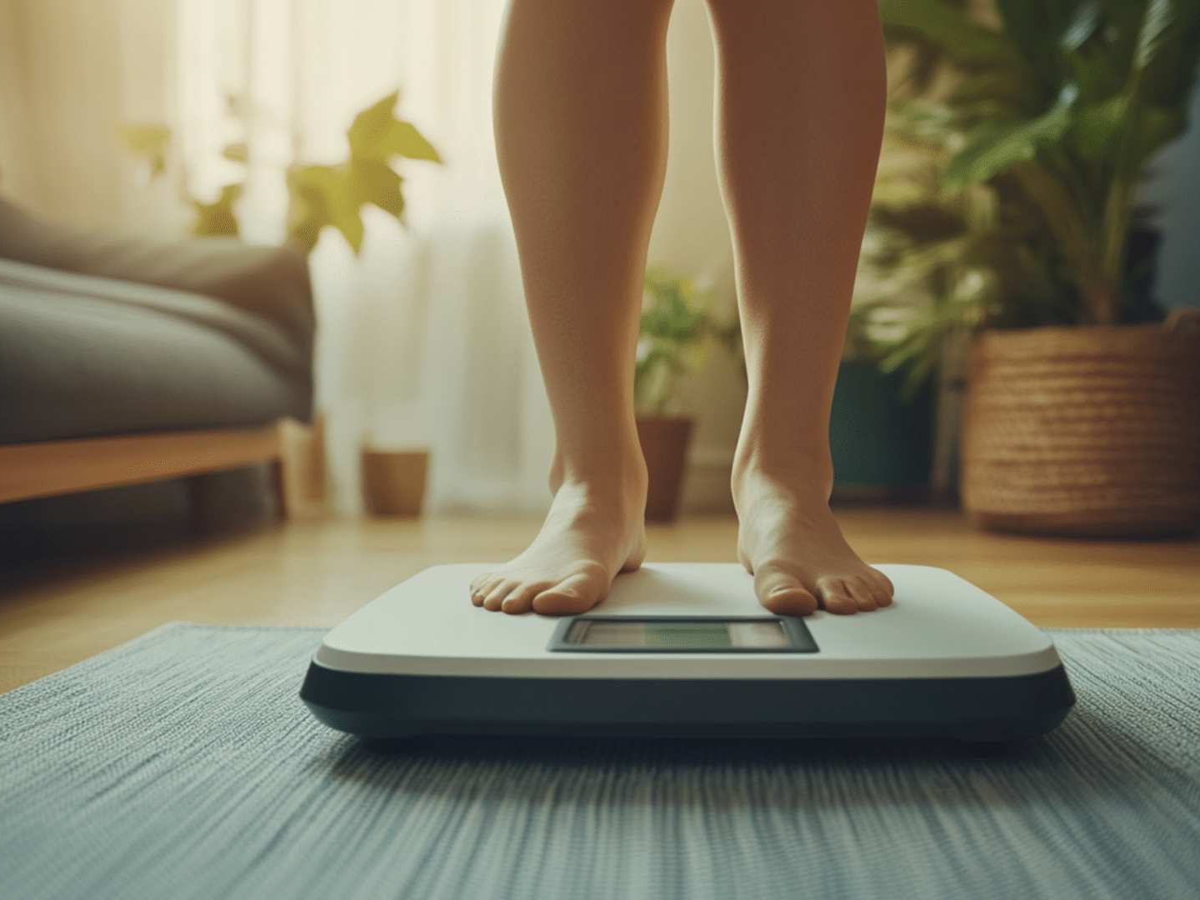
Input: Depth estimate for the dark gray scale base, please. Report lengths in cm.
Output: 41.9 centimeters
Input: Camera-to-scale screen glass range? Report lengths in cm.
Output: 45.8 centimeters
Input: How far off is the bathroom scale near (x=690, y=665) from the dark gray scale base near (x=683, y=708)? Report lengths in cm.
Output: 1.7 centimeters
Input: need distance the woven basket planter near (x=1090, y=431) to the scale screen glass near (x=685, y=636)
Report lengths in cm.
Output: 93.8 centimeters
